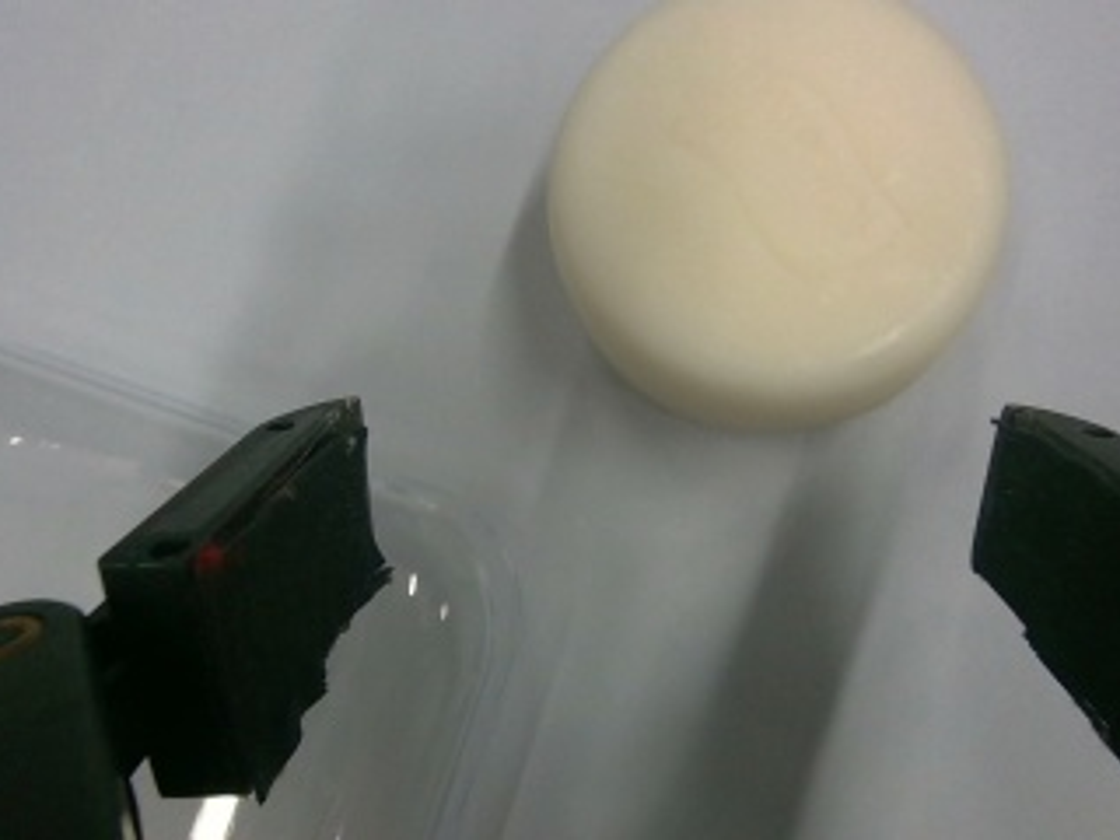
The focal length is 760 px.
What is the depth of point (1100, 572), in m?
0.07
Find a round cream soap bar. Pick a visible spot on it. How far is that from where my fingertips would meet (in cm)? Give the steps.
Where the fingertips would meet: at (670, 470), depth: about 11.4 cm
Round cream soap bar: at (778, 208), depth: about 10.1 cm
Ahead = object depth - fingertip depth = 10.1 - 11.4 = -1.3 cm
Right of the fingertips: about 1.3 cm
Down from the fingertips: about -3.6 cm
Straight-line distance = sqrt(ahead^2 + right^2 + down^2) = sqrt((-1.3)^2 + 1.3^2 + (-3.6)^2) = 4.0 cm
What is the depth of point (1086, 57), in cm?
13.9
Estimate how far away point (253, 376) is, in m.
0.14
